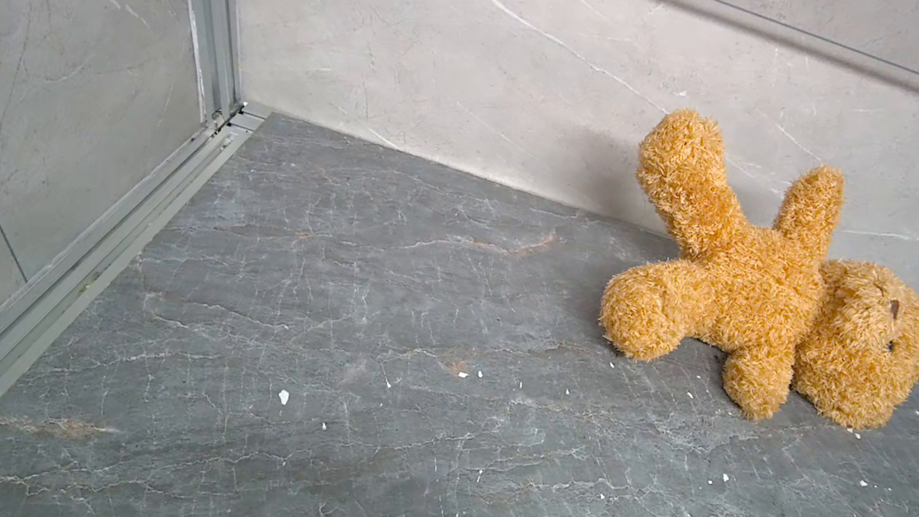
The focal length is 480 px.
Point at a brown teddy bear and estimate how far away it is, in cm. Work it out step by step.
Pixel: (830, 327)
Edges: (727, 393), (819, 166)
Size in pixels = √((819 − 727)² + (393 − 166)²) = 245 px
Actual size ≈ 20.5 cm
Distance = focal length × actual size ÷ size in pixels = 480 × 20.5 ÷ 245 = 40.2 cm
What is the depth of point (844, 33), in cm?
45.0
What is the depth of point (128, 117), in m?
0.44
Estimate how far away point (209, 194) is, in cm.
43.2
